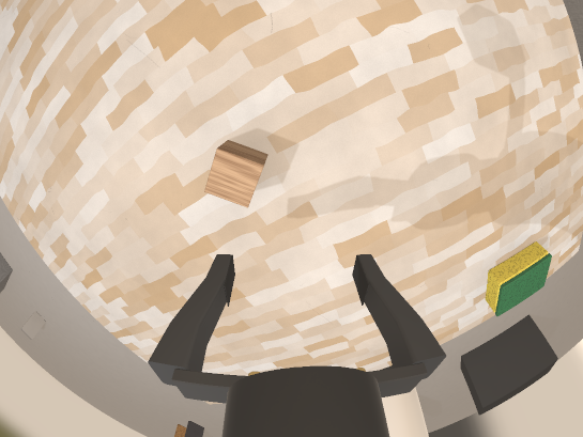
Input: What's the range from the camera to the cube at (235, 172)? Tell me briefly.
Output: The camera is 6.0 inches from the cube at (235, 172).
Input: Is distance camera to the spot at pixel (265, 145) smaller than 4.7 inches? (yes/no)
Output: No
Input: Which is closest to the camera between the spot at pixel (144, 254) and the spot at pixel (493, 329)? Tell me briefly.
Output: That would be the spot at pixel (144, 254).
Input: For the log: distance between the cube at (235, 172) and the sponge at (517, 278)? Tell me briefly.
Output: About 11.7 inches, straight-line.
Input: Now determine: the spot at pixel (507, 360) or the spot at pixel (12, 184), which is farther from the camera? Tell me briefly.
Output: The more distant is the spot at pixel (507, 360).
